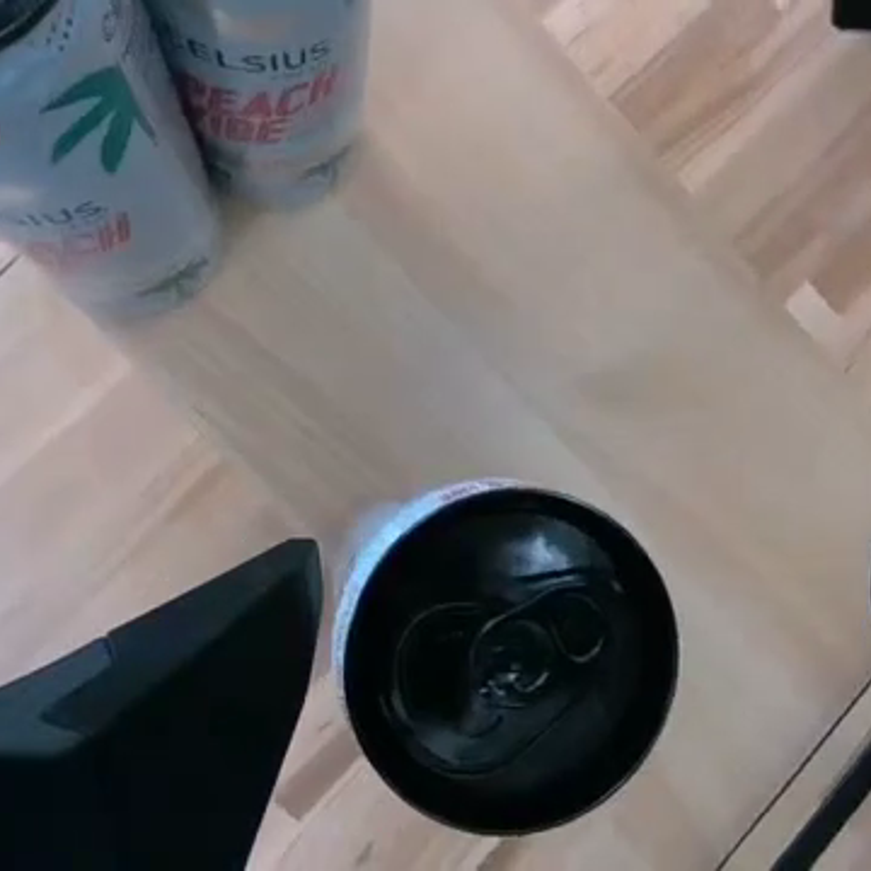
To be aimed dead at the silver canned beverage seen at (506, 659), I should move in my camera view down.
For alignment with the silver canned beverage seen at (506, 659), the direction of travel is left.
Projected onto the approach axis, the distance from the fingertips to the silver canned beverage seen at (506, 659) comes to 0.8 cm.
